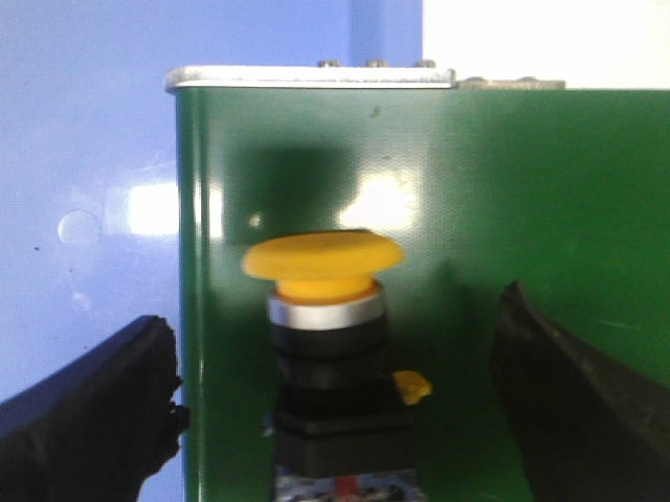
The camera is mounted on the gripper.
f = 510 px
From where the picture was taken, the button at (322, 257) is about 12.4 cm away.
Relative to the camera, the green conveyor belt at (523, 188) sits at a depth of 15.0 cm.
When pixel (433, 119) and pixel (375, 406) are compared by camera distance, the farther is pixel (433, 119).
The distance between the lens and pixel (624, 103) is 15.0 cm.
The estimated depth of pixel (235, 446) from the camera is 15.0 cm.
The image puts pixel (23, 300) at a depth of 20.9 cm.
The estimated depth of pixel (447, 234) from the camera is 15.0 cm.
